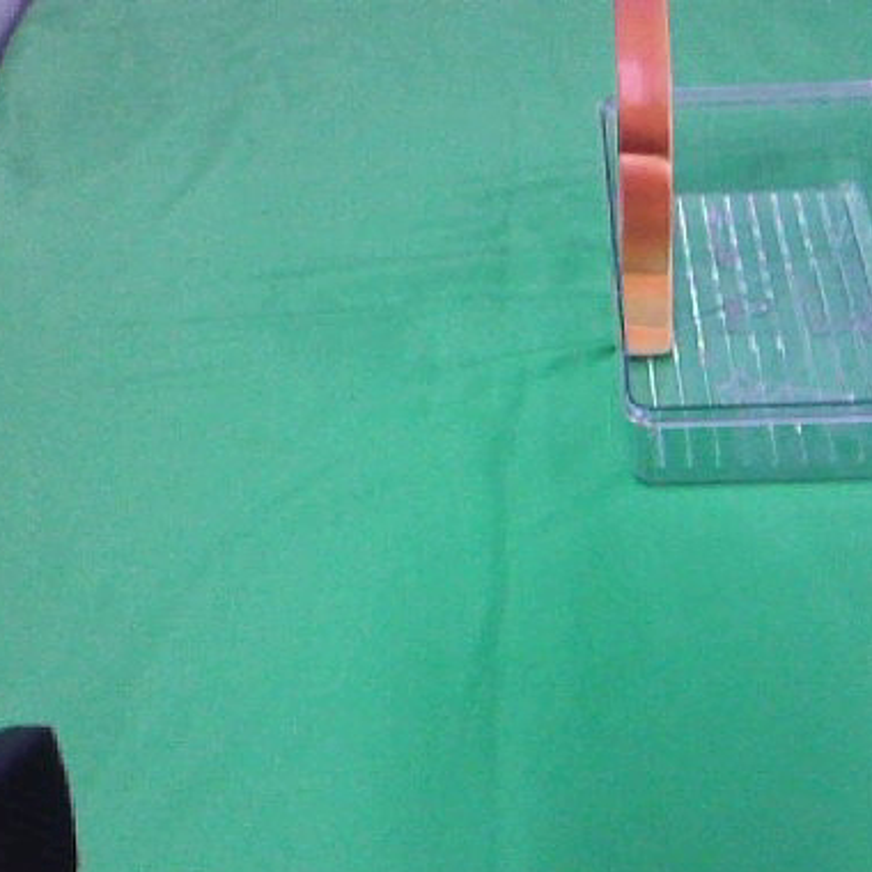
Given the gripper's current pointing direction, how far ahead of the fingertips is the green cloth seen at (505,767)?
21.7 cm
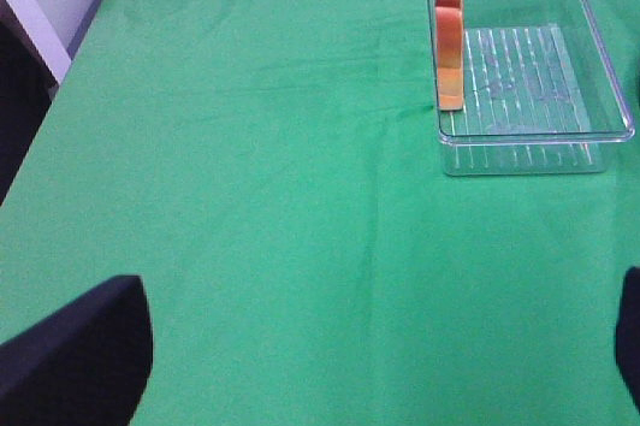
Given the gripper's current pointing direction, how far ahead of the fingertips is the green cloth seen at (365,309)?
22.1 cm
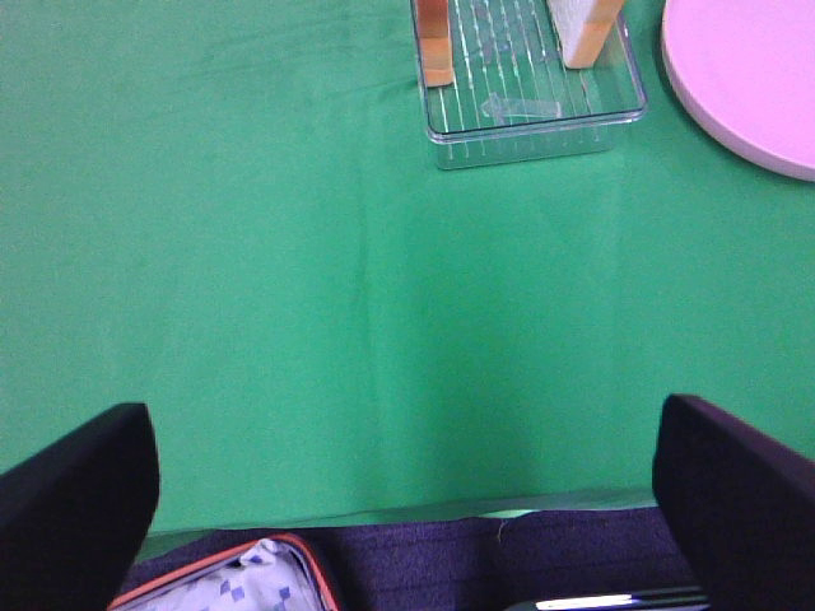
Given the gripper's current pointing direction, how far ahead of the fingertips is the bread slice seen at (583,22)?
33.3 cm
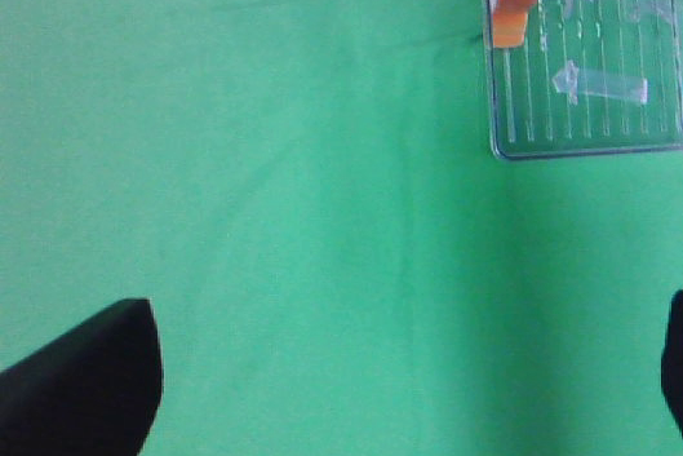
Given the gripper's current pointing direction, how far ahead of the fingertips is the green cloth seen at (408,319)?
21.7 cm
